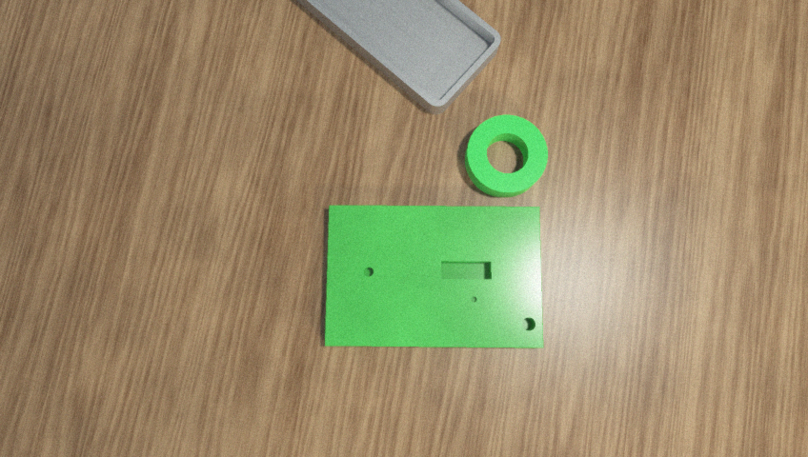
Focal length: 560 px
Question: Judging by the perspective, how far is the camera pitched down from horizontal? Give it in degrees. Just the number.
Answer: 81

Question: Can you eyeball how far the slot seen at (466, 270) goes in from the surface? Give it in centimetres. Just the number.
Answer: 1.2

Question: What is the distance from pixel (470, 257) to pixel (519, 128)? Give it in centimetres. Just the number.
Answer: 10.7

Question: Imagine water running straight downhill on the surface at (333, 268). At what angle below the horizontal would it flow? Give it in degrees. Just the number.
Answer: 1

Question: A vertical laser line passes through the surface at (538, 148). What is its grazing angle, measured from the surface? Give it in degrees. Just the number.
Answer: 90

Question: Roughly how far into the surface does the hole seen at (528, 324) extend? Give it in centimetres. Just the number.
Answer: 1.2

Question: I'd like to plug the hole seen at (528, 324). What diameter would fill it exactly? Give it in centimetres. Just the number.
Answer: 1.0

